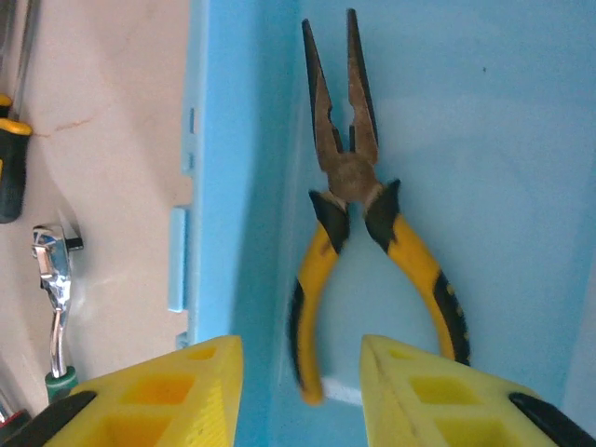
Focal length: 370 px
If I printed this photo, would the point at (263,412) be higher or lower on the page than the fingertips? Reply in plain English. The point at (263,412) is lower in the photo.
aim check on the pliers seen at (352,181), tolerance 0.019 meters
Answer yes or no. No.
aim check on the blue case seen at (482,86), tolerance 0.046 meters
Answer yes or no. No.
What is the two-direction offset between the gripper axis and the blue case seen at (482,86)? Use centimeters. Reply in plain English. To line the gripper up with the blue case seen at (482,86) in its own frame, it should move 6.9 centimeters right and 5.7 centimeters up.
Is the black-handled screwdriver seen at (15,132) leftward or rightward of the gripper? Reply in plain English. To grasp the black-handled screwdriver seen at (15,132), the jaws have to slide left.
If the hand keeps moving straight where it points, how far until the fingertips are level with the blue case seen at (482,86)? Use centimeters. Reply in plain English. The approach-axis offset between the TCP and the blue case seen at (482,86) is 7.9 centimeters.
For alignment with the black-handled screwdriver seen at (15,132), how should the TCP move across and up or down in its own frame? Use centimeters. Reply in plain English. The in-plane displacement from the gripper axis to the black-handled screwdriver seen at (15,132) amounts to 16.0 centimeters left and 2.6 centimeters up.
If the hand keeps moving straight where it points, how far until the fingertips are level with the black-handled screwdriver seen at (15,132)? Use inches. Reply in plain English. Depth-wise, along the approach, the black-handled screwdriver seen at (15,132) lies in front of the fingers by 5.3 inches.
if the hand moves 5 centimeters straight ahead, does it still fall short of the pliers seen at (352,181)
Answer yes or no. Yes.
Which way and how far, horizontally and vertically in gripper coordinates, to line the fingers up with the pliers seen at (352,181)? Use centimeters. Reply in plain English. To center the pliers seen at (352,181) on the tool axis, the gripper moves 2.0 centimeters right and 2.2 centimeters up.
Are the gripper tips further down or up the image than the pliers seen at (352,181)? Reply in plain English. In the image, the gripper tips appear further down.
